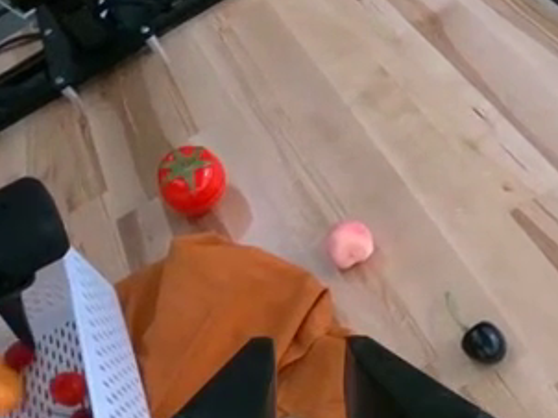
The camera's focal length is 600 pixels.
Q: If a cloth were dragged sideways across the view toward the right, which would be the final one it met, the red cherry located at (69, 385) or the red tomato located at (193, 174)?
1. the red tomato
2. the red cherry
A: 1
Q: In the camera's view, which way would the red tomato located at (193, 174) need to slide to line up with the red cherry located at (69, 385): right or left?
1. right
2. left
A: 2
